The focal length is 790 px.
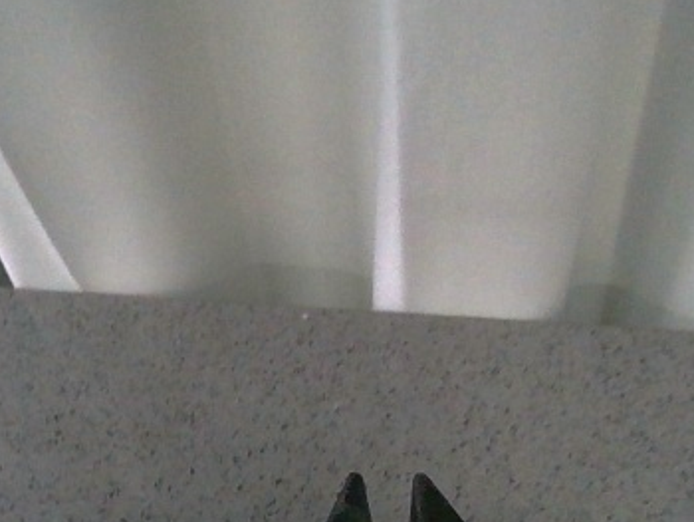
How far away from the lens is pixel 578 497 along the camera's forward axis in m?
0.304

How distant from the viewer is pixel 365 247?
1.306 ft

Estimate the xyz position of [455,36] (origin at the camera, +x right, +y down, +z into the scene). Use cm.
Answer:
(3.7, -7.6, 27.9)

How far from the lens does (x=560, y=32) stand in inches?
11.01

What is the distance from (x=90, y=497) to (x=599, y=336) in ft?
0.772

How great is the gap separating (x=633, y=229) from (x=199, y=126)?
20.3cm

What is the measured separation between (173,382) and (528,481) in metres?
0.164

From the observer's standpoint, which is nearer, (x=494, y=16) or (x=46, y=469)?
(x=494, y=16)

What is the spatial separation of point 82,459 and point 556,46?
0.831 feet

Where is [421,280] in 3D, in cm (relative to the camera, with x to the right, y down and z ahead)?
(3.4, 1.0, 37.3)

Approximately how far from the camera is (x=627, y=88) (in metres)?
0.308

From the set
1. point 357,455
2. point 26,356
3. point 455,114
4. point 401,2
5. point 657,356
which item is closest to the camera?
point 401,2

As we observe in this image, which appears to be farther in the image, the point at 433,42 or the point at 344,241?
the point at 344,241

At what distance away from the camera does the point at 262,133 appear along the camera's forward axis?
0.374m

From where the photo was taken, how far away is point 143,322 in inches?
15.48

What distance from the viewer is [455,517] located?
0.086 metres

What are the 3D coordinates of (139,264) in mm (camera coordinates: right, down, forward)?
(-107, 2, 404)

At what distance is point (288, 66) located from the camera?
0.347 meters

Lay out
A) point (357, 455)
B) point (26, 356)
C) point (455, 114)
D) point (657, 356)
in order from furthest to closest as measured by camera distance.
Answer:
point (26, 356)
point (657, 356)
point (357, 455)
point (455, 114)

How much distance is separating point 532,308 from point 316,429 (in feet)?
0.404

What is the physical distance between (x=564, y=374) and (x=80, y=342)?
232 millimetres

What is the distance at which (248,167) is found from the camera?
38.8cm

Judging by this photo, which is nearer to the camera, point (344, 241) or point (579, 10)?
point (579, 10)
